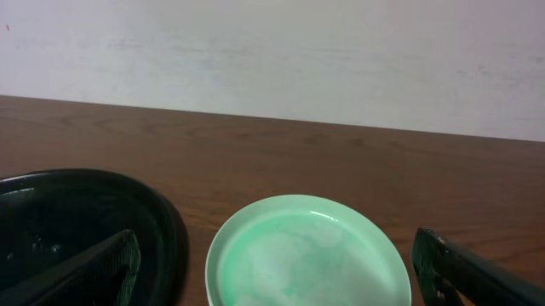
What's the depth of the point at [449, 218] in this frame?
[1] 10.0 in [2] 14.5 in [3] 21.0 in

[2] 14.5 in

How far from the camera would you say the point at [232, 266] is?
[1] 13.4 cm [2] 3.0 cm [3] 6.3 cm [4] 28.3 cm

[4] 28.3 cm

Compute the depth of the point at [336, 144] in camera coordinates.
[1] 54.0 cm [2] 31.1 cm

[1] 54.0 cm

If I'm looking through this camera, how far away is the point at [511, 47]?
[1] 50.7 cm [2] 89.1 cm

[1] 50.7 cm

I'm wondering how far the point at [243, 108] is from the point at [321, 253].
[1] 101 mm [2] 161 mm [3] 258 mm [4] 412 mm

[4] 412 mm

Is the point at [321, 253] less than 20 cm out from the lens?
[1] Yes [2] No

[2] No

